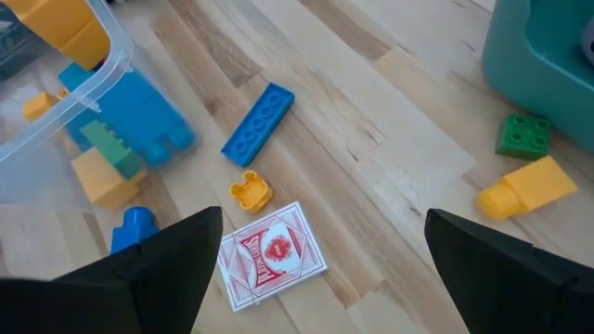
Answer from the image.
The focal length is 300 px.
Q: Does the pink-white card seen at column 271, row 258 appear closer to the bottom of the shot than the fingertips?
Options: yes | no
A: yes
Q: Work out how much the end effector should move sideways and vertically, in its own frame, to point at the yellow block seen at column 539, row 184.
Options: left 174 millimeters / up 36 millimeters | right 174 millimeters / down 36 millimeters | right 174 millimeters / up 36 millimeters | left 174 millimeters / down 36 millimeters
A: right 174 millimeters / down 36 millimeters
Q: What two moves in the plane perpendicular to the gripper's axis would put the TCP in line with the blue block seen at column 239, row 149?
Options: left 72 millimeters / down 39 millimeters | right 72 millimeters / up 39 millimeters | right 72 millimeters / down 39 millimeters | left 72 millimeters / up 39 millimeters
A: left 72 millimeters / down 39 millimeters
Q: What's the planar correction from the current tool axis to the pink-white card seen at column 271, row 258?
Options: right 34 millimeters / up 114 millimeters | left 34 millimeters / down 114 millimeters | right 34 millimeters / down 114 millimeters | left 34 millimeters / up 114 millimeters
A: left 34 millimeters / down 114 millimeters
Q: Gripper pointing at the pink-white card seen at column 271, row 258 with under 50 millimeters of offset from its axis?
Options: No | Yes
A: No
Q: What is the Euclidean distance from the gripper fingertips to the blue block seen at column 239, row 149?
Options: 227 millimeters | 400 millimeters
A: 227 millimeters
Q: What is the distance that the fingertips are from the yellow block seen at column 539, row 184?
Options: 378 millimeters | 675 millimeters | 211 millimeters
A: 211 millimeters
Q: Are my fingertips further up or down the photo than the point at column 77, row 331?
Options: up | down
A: up
